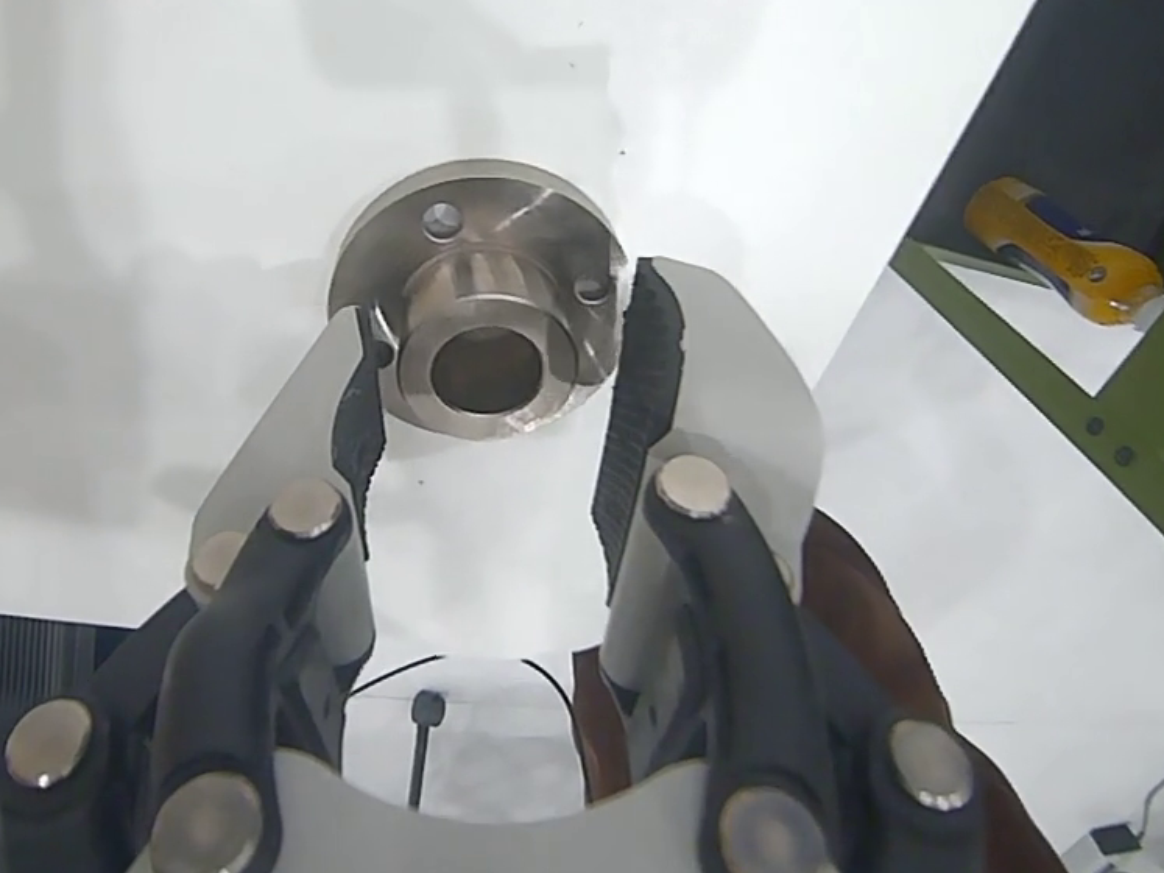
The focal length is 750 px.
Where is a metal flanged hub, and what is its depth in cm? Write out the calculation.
Position in the image: (491, 362)
Edge pixels: (414, 177), (555, 416)
Apparent span = sqrt((555 - 414)^2 + (416 - 177)^2) = 277 px
Real span ≈ 4.6 cm
Depth = focal length * real span / apparent span = 750 * 4.6 / 277 = 12.5 cm
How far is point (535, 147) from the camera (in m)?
0.127
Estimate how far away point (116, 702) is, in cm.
7.2
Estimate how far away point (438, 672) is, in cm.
121.0
